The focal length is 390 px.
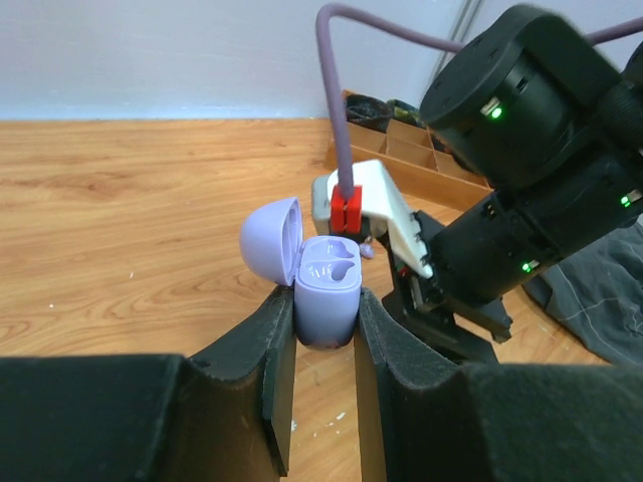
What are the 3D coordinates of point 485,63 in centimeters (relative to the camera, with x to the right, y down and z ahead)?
(6.9, -7.9, 17.0)

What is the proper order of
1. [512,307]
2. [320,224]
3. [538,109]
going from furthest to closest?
[512,307]
[320,224]
[538,109]

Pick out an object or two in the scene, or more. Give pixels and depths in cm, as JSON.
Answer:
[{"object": "pale purple charging case", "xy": [328, 286], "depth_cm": 11.2}]

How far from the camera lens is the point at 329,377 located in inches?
12.95

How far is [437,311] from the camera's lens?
0.780ft

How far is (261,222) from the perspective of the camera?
4.59 inches

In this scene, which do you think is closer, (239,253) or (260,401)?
(260,401)

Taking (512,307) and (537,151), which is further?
(512,307)

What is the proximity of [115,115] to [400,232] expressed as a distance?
1.746 ft

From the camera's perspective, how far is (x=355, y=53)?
0.748 m

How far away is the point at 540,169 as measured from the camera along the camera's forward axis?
0.601 ft

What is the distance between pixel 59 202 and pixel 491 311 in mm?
413

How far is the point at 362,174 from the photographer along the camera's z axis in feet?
0.737

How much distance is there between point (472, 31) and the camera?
84.0 centimetres

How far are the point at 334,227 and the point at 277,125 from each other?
52.3cm

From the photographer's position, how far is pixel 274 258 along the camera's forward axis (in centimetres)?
11.4

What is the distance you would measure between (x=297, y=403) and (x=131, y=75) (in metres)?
0.507

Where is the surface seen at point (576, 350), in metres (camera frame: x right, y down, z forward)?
(0.286, 0.123, 0.447)
